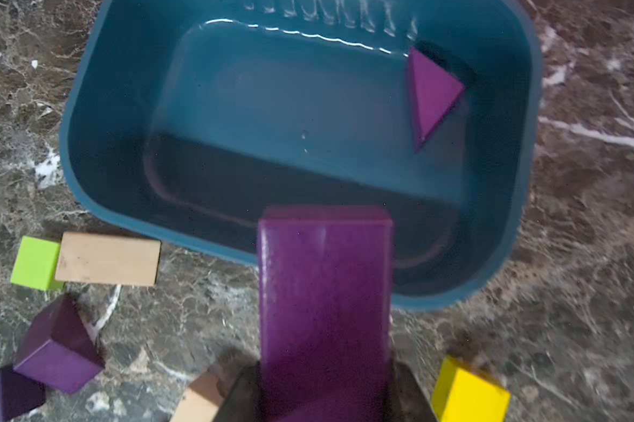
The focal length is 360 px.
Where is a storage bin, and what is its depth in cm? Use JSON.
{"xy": [96, 115], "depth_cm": 21.7}
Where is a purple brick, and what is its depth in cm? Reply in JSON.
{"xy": [326, 328], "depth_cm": 8.0}
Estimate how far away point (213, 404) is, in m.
0.20
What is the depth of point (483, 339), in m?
0.22
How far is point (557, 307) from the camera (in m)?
0.22
